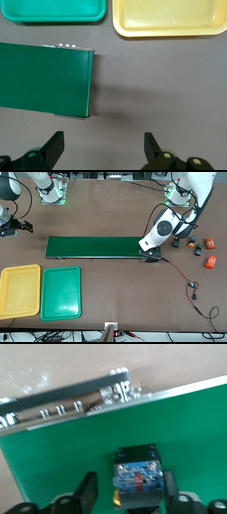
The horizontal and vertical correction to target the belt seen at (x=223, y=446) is 8.0 centimetres to the right and 2.7 centimetres up.
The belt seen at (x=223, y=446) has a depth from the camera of 17.2 centimetres.
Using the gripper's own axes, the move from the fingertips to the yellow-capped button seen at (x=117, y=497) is 0.9 centimetres to the left, 0.6 centimetres down and 1.5 centimetres back.
